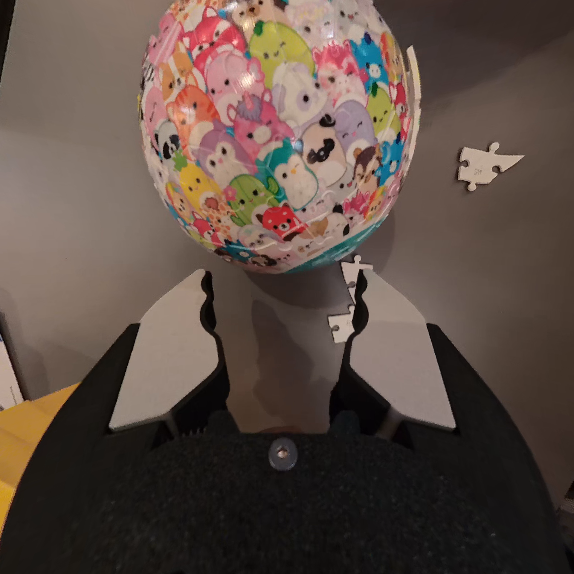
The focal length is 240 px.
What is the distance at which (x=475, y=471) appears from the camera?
0.050m

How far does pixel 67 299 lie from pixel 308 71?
0.908 feet

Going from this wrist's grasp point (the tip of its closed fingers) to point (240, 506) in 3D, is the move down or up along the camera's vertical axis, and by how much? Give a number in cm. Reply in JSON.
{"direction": "down", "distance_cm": 4.8}

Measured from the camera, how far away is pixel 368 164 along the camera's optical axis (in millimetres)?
83

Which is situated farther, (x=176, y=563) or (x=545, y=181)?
(x=545, y=181)

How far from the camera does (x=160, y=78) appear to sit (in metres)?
0.076

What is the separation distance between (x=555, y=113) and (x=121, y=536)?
30.7 cm

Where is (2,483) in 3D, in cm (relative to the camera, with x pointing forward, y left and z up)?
(12.8, 15.1, -10.4)

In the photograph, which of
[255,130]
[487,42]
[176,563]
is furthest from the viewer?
[487,42]

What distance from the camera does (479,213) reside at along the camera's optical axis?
185 millimetres

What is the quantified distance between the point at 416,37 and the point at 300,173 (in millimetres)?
202

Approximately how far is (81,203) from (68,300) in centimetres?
9.1

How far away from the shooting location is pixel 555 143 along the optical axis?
176 millimetres

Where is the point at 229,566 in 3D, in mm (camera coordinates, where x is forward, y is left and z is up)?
(36, 9, -42)

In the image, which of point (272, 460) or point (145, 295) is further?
point (145, 295)

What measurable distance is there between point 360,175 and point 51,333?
0.306 meters

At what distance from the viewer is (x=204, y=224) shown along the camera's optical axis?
97 millimetres

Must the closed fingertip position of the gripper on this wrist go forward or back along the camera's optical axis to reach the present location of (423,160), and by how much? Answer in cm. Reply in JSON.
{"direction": "forward", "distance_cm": 4.3}

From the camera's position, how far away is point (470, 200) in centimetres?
18.5

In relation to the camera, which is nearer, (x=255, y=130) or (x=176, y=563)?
(x=176, y=563)

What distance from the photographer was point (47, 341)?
23.4cm

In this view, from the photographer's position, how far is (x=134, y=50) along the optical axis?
7.88 inches

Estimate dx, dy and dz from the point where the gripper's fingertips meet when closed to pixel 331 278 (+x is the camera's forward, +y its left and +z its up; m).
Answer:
(0.058, -0.038, -0.002)

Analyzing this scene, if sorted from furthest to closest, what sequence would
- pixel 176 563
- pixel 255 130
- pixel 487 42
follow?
pixel 487 42
pixel 255 130
pixel 176 563

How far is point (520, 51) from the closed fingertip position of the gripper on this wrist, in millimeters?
234

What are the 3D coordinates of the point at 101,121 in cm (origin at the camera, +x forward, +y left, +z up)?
(20.9, 16.1, 14.3)

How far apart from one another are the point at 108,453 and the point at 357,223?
10.3 centimetres
